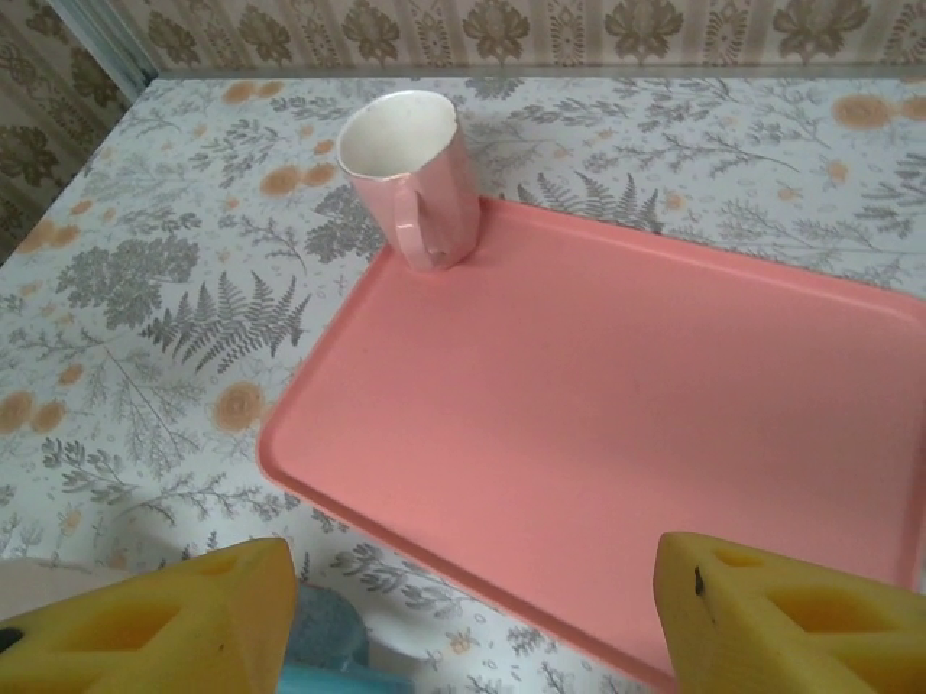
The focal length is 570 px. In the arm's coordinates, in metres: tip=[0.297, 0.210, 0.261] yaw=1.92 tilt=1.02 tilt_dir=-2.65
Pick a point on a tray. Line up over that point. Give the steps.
Tray: at (565, 398)
Where the gripper would land: (575, 656)
Error right in the image ≈ 0.009 m
Error up in the image ≈ 0.148 m
Image right, in the arm's axes = (cos(yaw), sin(yaw)) = (cos(1.92), sin(1.92)) = (-0.342, 0.940)
Image up, in the arm's axes = (-sin(yaw), cos(yaw)) = (-0.940, -0.342)
Move = error right * image right + error up * image up = 0.009 * (-0.342, 0.940) + 0.148 * (-0.940, -0.342) = (-0.142, -0.042) m
Goal = tip + move = (0.297, 0.210) + (-0.142, -0.042) = (0.155, 0.168) m
Length of the move = sqrt((-0.142)^2 + (-0.042)^2) = 0.148 m
Already lined up (within 0.02 m)? 0.148 >= 0.02, so no
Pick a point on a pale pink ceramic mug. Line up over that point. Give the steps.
Pale pink ceramic mug: at (402, 158)
Where the gripper would land: (575, 656)
Error right in the image ≈ -0.081 m
Error up in the image ≈ 0.309 m
Image right, in the arm's axes = (cos(yaw), sin(yaw)) = (cos(1.92), sin(1.92)) = (-0.342, 0.940)
Image up, in the arm's axes = (-sin(yaw), cos(yaw)) = (-0.940, -0.342)
Move = error right * image right + error up * image up = -0.081 * (-0.342, 0.940) + 0.309 * (-0.940, -0.342) = (-0.263, -0.182) m
Goal = tip + move = (0.297, 0.210) + (-0.263, -0.182) = (0.034, 0.028) m
Length of the move = sqrt((-0.263)^2 + (-0.182)^2) = 0.320 m
Already lined up (within 0.02 m)? 0.320 >= 0.02, so no
